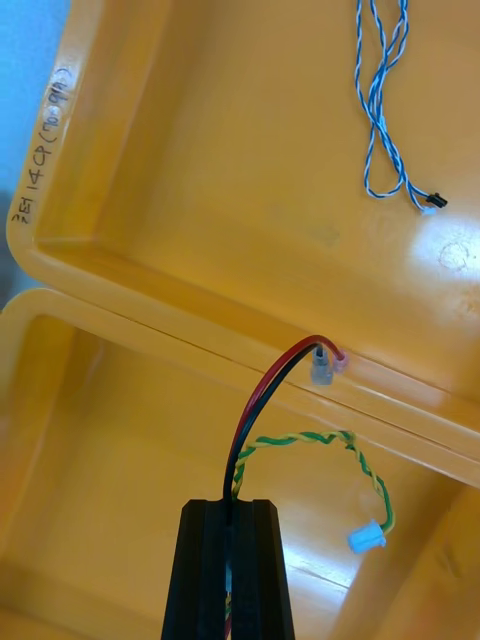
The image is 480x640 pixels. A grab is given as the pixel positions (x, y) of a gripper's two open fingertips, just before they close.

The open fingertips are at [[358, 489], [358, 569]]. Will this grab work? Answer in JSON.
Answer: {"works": true}

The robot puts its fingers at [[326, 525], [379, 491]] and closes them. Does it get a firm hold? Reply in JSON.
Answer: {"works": false, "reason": "misses"}

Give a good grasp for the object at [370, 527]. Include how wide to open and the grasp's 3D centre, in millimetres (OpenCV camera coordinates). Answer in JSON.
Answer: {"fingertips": [[358, 506], [376, 548]], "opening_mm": 39, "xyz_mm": [103, 157, 295]}

